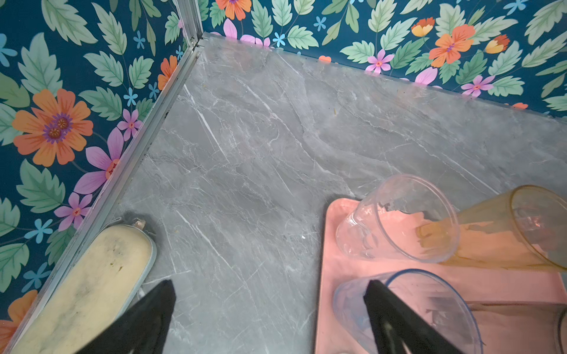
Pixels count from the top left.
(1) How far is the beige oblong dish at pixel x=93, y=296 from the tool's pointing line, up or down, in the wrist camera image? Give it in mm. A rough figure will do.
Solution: down 126
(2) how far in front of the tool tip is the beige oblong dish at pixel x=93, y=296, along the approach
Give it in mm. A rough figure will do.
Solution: 81
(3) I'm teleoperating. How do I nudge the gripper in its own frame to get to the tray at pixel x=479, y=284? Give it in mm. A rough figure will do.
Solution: right 320 / down 190 / forward 143
